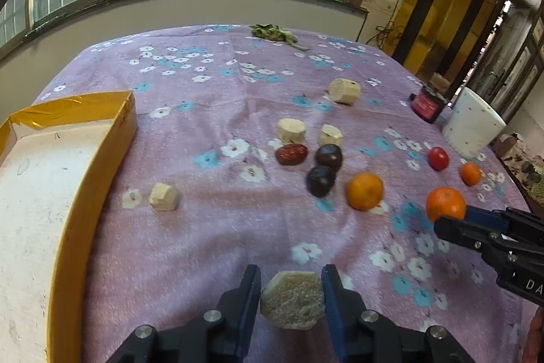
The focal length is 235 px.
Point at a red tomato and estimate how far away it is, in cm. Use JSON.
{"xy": [437, 158], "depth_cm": 25.3}
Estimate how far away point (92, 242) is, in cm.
12.6
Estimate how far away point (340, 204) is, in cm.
19.2
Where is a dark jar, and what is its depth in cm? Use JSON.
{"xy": [425, 104], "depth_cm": 33.4}
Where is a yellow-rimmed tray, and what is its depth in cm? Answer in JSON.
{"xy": [114, 161], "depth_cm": 15.1}
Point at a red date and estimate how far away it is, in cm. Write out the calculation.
Location: (291, 154)
Opposite edges: (274, 154), (308, 154)
Apparent size = 308 - 274 = 34 px
Real size ≈ 3.0 cm
Distance from the camera = focal length · real size / apparent size = 235 · 3.0 / 34 = 20.7 cm
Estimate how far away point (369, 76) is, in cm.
40.9
